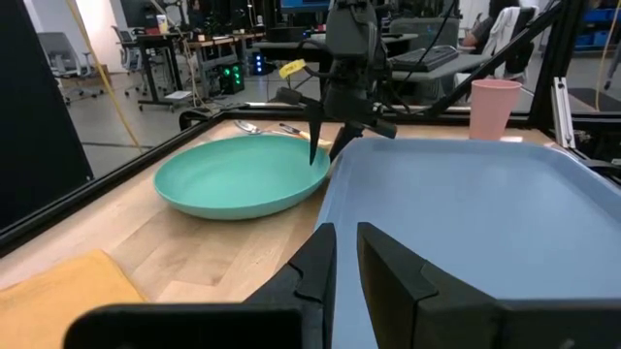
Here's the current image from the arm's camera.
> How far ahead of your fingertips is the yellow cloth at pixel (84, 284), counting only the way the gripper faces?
I'd say 5.8in.
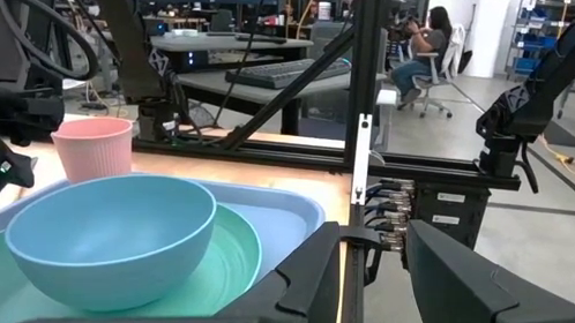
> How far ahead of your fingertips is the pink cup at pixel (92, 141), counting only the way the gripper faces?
I'd say 11.4in.
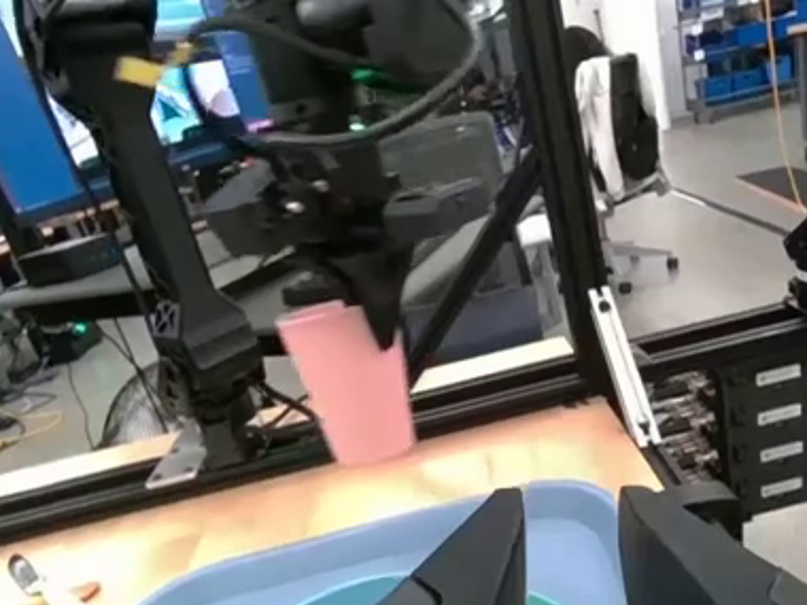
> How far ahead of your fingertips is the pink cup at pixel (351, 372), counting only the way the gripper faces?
I'd say 12.7in.
